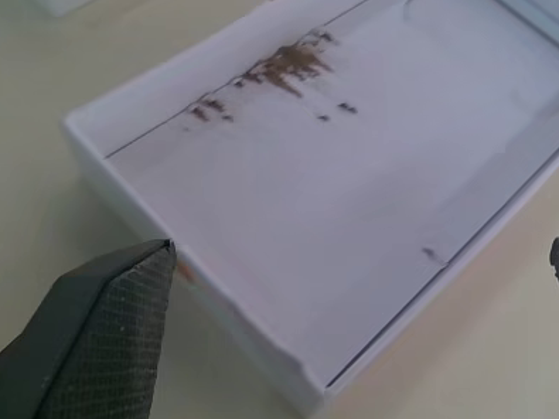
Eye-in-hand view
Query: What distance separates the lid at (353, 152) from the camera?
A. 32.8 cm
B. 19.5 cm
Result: B. 19.5 cm
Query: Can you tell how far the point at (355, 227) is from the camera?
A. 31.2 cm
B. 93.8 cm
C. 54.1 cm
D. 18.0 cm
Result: D. 18.0 cm
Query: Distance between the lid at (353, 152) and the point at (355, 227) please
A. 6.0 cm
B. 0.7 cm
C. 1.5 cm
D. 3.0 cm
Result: D. 3.0 cm
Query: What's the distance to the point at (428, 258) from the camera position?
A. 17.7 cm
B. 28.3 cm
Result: A. 17.7 cm
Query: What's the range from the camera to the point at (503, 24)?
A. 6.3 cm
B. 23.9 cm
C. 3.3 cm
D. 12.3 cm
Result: B. 23.9 cm
